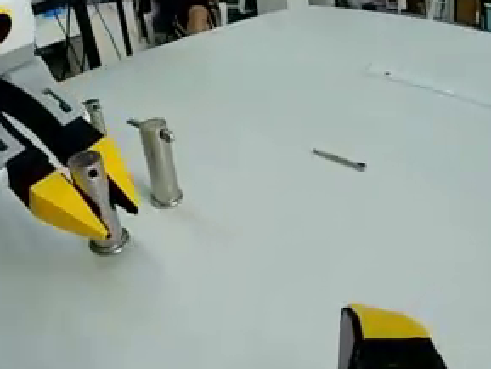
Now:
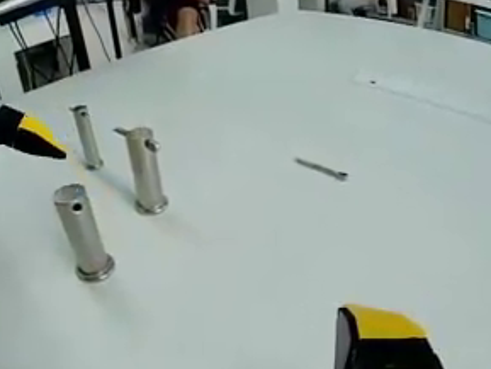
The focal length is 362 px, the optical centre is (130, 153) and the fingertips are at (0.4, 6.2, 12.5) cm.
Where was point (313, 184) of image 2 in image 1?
[328, 175]
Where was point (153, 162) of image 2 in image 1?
[168, 153]
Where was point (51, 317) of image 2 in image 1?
[61, 308]
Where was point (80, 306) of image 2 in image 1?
[90, 298]
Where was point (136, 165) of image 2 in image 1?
[151, 157]
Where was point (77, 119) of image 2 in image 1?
[90, 112]
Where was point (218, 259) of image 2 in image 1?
[234, 251]
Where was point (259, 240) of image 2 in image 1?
[275, 232]
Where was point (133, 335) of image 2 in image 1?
[142, 328]
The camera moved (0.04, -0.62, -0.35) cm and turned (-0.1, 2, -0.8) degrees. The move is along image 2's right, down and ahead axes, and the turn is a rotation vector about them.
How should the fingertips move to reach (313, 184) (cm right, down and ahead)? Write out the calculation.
Same point in image 1: (328, 175)
Lens distortion: too large to triangulate
Depth ≈ 26.5 cm
Right of the camera ≈ 14.8 cm
Down from the camera ≈ 2.5 cm
Offset = (right, down, depth) - fingertips = (14.8, 2.5, 26.5) - (0.4, 6.2, 12.5) = (14.4, -3.7, 14.0) cm
Between the fingers? no
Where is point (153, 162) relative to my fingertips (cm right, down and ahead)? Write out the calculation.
Same point in image 1: (168, 153)
Lens distortion: small
Corrected for the turn = (168, 153) rotated by (0.1, -2, 0.8) degrees = (155, 153)
Disparity in y = 153 - 162 = -9 px, too small to triangulate
Depth ≈ 25.8 cm
Right of the camera = (x - centre x) × depth / focal length = (153 - 130) × 25.8 / 362 = 1.6 cm
Down from the camera = (y - centre y) × depth / focal length = (162 - 153) × 25.8 / 362 = 0.6 cm
Offset = (right, down, depth) - fingertips = (1.6, 0.6, 25.8) - (0.4, 6.2, 12.5) = (1.2, -5.6, 13.3) cm
Between the fingers? no
